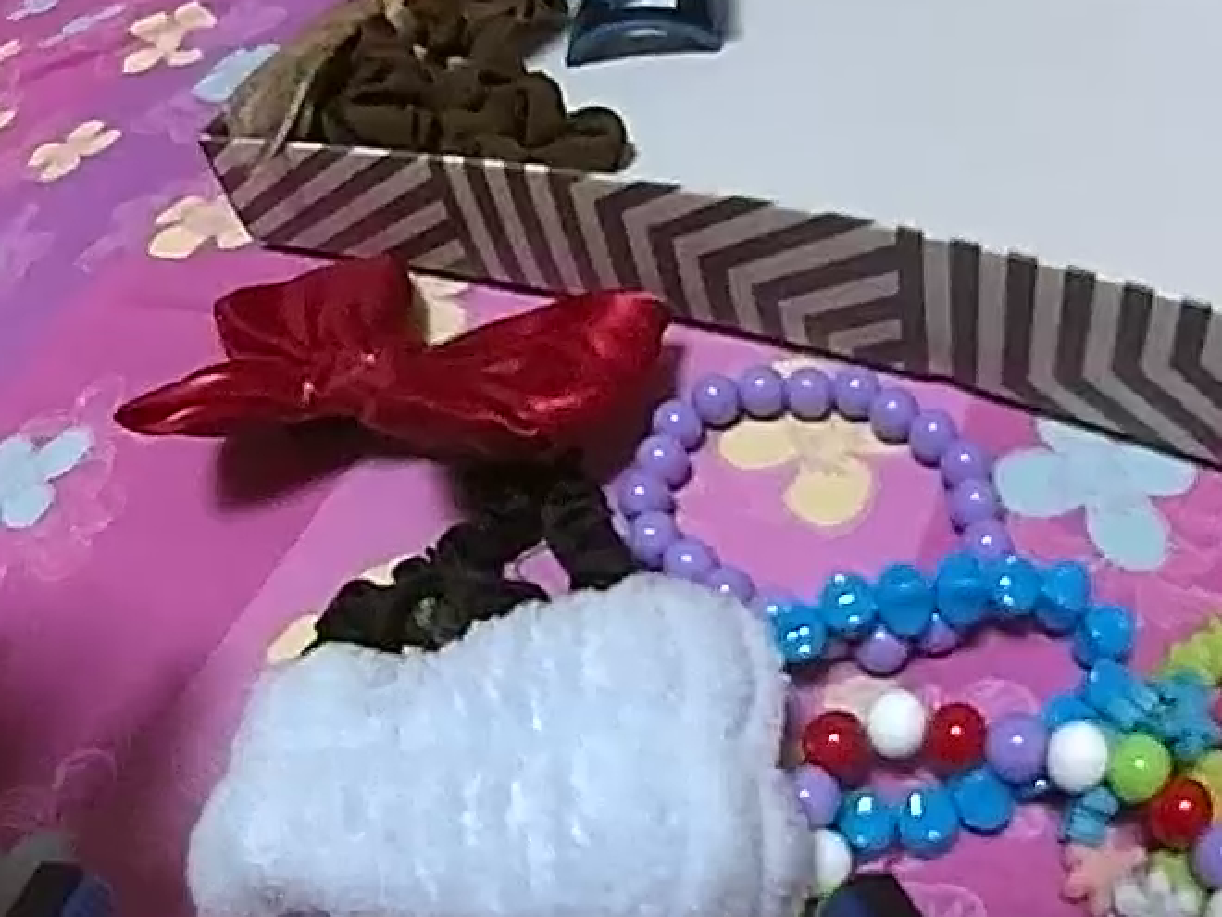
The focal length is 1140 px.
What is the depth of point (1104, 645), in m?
0.153
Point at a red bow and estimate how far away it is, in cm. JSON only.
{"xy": [326, 339], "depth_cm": 23.2}
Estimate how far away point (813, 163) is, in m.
0.250
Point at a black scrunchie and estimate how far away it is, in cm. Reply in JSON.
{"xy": [461, 582], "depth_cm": 18.7}
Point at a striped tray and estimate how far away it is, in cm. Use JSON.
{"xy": [945, 299], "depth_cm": 18.1}
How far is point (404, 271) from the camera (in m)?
0.256
